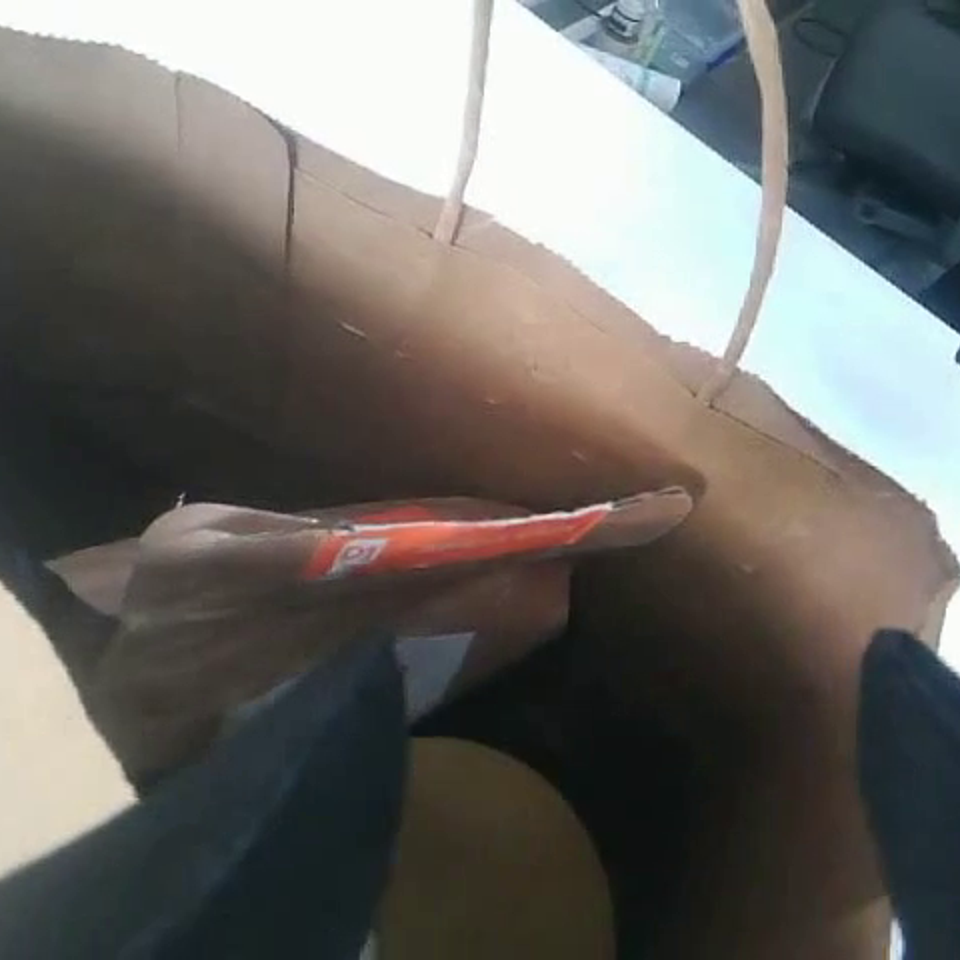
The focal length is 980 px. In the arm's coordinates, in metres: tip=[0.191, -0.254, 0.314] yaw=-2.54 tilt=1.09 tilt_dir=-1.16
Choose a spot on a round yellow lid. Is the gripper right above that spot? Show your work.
Round yellow lid: at (485, 861)
Where the gripper would land: (430, 946)
Offset right in the image ≈ 0.010 m
Offset up in the image ≈ 0.018 m
Image right, in the arm's axes = (cos(yaw), sin(yaw)) = (cos(-2.54), sin(-2.54)) = (-0.824, -0.566)
Image up, in the arm's axes = (-sin(yaw), cos(yaw)) = (0.566, -0.824)
Move = offset right × image right + offset up × image up = 0.010 × (-0.824, -0.566) + 0.018 × (0.566, -0.824) = (0.002, -0.020) m
Target = tip + move = (0.191, -0.254) + (0.002, -0.020) = (0.193, -0.274) m
Distance to move = √(0.002² + (-0.020)²) = 0.02010 m
Lined up (within 0.02 m)? 0.02010 ≥ 0.02, so no
